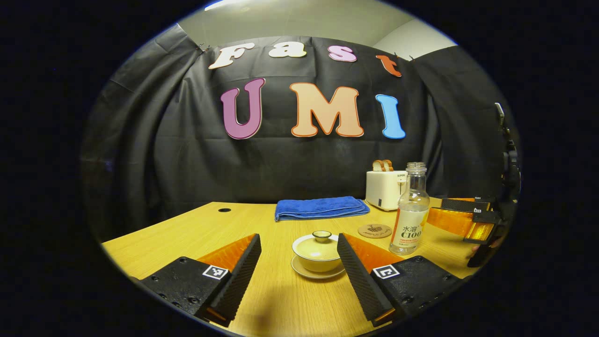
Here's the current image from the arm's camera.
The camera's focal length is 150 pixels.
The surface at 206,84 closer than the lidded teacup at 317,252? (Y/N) N
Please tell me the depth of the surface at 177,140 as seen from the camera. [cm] 54.3 cm
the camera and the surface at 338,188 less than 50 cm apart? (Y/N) N
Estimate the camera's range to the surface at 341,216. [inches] 18.3 in
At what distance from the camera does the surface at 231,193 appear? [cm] 69.2 cm
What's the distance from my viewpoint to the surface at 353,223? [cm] 39.4 cm
